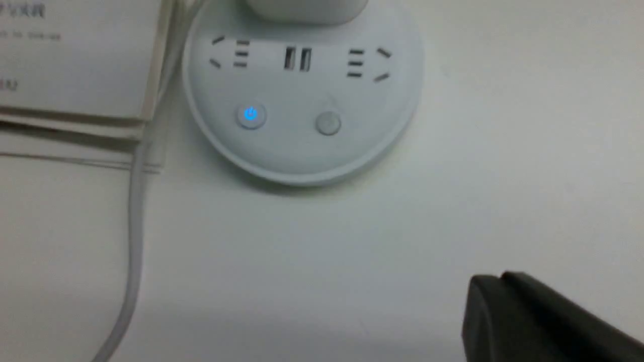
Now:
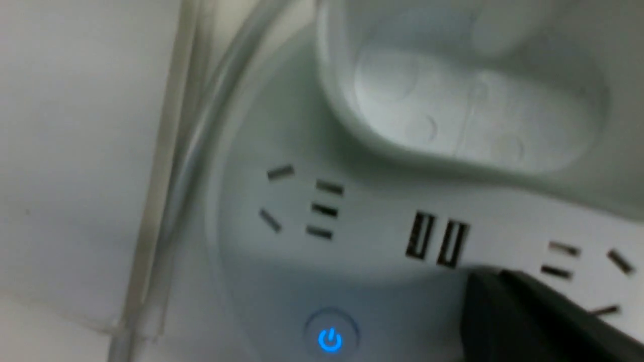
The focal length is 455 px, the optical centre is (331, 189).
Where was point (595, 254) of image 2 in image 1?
[371, 51]
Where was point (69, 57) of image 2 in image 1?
out of view
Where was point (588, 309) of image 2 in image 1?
[374, 79]
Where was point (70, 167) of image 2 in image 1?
[115, 47]
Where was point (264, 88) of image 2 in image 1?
[208, 3]
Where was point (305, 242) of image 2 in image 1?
[233, 70]
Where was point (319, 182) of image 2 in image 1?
[237, 41]
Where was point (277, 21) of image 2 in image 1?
out of view
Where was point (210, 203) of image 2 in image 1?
[185, 63]
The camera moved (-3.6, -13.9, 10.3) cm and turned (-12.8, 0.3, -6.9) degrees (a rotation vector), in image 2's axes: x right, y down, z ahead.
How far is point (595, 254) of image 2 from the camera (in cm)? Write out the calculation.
Same point in image 1: (371, 51)
Lens distortion: small
Corrected for the turn = (371, 51) rotated by (12.8, -0.3, 6.9) degrees = (397, -63)
Parallax in y = -63 - 254 = -317 px
Pixels from centre = -63 - 189 = -252 px
Depth = (focal length * move down - pixels from centre * move ahead) / parallax = (455 * (-13.9) - (-252) * 10.3) / (-317) = (-6324.5 - (-2595.6)) / (-317) = -3728.9 / (-317) = 11.8 cm
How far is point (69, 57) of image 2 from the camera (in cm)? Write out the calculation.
Same point in image 1: out of view, so can't triangulate
Depth ~ 12.0 cm
